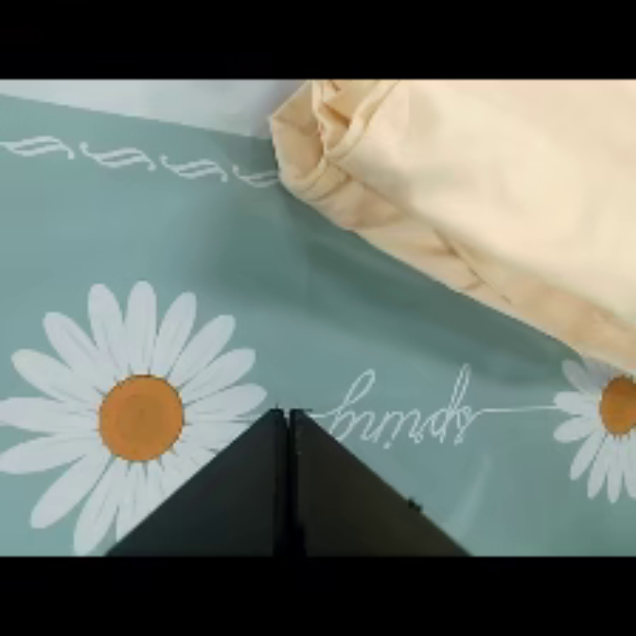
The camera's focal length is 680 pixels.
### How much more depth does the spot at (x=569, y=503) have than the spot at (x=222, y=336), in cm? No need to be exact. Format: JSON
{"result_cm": 11}

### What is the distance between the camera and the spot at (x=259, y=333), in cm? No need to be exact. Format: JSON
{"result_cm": 33}

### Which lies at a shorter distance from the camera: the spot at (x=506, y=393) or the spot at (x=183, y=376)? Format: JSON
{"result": "spot at (x=183, y=376)"}

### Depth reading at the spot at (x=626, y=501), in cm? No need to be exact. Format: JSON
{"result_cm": 45}

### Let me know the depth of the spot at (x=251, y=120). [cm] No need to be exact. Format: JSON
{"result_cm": 33}

